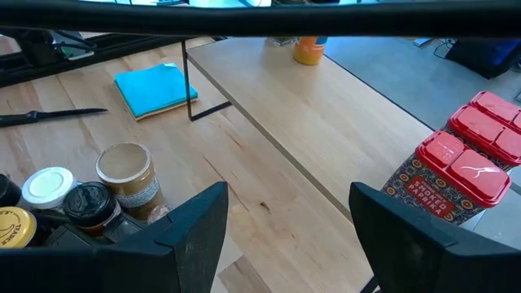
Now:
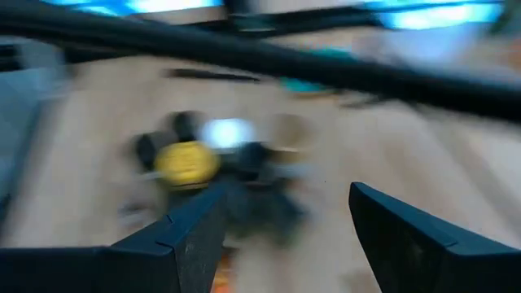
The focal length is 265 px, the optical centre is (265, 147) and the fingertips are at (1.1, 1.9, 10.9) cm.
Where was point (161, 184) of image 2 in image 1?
out of view
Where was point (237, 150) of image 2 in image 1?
[62, 198]
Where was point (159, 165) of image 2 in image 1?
out of view
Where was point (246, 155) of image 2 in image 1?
[73, 201]
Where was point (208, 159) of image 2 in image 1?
[25, 221]
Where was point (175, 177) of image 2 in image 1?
out of view
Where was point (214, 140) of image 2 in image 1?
[30, 197]
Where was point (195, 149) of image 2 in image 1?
[8, 214]
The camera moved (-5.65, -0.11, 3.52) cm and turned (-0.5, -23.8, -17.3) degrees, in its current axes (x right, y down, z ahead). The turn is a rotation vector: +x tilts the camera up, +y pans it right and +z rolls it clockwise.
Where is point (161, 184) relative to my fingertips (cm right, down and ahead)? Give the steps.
Match in image 1: out of view, so can't triangulate
Depth: about 31.7 cm
Right of the camera = (x - centre x) * depth / focal length = (161 - 265) * 31.7 / 265 = -12.4 cm
Down from the camera = (y - centre y) * depth / focal length = (184 - 147) * 31.7 / 265 = 4.4 cm
Offset = (right, down, depth) - fingertips = (-12.4, 4.4, 31.7) - (1.1, 1.9, 10.9) = (-13.5, 2.5, 20.8) cm
Between the fingers? no
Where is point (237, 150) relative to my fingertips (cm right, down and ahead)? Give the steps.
Match in image 1: (62, 198)
Lens distortion: small
With the camera's turn undone = (62, 198) rotated by (0.5, 23.8, 17.3) degrees = (195, 150)
Shift in x = 195 - 237 = -42 px
Pixels from centre = 195 - 265 = -70 px
Depth = (focal length * move right - pixels from centre * move ahead) / shift = (265 * (-5.65) - (-70) * 3.52) / (-42) = (-1497.25 - (-246.4)) / (-42) = -1250.85 / (-42) = 29.8 cm
Right of the camera = (x - centre x) * depth / focal length = (237 - 265) * 29.8 / 265 = -3.1 cm
Down from the camera = (y - centre y) * depth / focal length = (150 - 147) * 29.8 / 265 = 0.3 cm
Offset = (right, down, depth) - fingertips = (-3.1, 0.3, 29.8) - (1.1, 1.9, 10.9) = (-4.2, -1.6, 18.9) cm
Between the fingers? no
